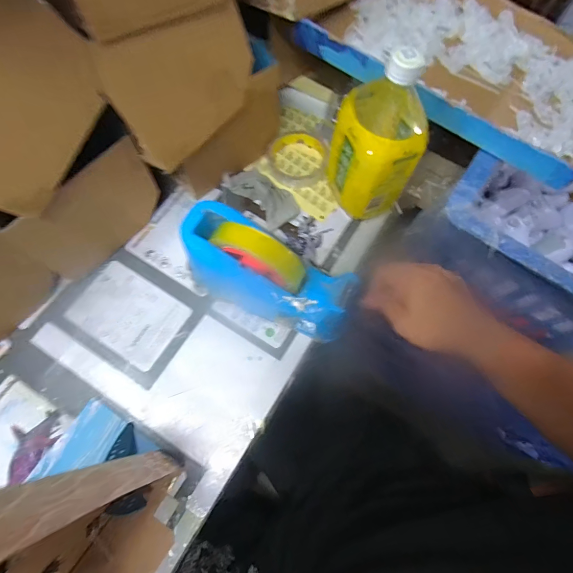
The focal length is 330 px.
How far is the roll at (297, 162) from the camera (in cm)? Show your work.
Opposite edges: (268, 158), (327, 158)
True size ≈ 8.5 cm
Size in pixels = 327 - 268 = 59 px
Distance = focal length · true size / size in pixels = 330 · 8.5 / 59 = 47.5 cm
